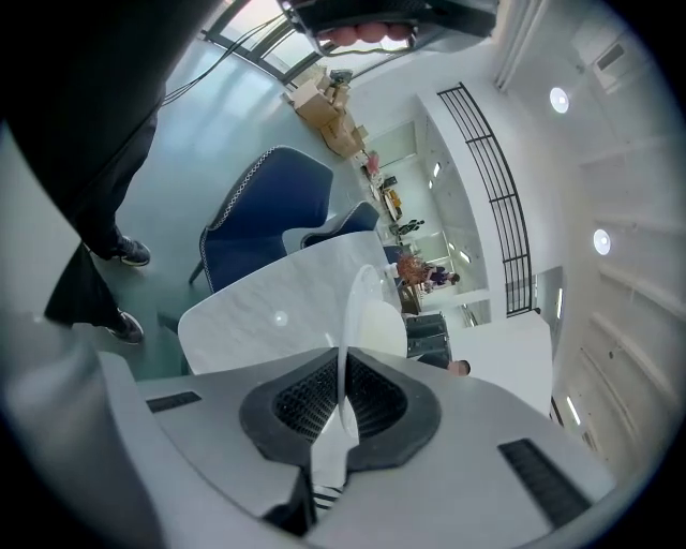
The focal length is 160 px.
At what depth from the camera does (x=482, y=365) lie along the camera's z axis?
2300 millimetres

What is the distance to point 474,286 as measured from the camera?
4.076 m

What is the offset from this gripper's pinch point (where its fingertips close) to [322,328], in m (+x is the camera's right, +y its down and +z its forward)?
(-0.051, 0.092, 0.284)

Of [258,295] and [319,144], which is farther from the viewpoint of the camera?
[319,144]

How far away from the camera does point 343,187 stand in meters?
2.901

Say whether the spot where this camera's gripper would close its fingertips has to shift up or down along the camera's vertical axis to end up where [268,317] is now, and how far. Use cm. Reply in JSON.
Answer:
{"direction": "down", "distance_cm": 3.4}

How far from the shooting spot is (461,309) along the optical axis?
4.356 m

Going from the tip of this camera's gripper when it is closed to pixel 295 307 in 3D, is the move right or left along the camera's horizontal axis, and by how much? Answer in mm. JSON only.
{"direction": "left", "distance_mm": 102}

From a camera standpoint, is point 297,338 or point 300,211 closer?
point 297,338

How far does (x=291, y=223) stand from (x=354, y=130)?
3747 mm

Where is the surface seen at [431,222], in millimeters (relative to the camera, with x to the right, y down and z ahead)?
(2902, -1629, 4995)

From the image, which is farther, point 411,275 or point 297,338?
point 411,275

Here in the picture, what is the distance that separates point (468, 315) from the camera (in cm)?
420.3

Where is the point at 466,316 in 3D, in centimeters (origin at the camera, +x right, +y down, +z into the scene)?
(372.9, 142.1, 421.6)

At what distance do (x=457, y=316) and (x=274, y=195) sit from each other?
219.49 inches

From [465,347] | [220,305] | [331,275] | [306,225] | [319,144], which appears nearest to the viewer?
[220,305]

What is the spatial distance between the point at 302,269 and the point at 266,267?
0.102 meters

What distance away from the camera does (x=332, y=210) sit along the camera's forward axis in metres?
2.272

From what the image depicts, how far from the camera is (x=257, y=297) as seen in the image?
26.9 cm

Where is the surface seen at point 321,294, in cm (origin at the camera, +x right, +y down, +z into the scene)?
(-6.5, 6.3, 42.4)

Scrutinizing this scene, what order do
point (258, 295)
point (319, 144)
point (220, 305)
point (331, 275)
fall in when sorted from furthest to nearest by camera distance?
point (319, 144)
point (331, 275)
point (258, 295)
point (220, 305)

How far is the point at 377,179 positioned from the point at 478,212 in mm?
2454

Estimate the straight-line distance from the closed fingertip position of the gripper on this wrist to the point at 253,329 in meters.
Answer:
0.209

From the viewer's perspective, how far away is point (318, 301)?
1.336 ft

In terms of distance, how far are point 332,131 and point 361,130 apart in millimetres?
1795

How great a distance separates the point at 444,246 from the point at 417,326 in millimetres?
3111

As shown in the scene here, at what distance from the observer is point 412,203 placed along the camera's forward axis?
505.9cm
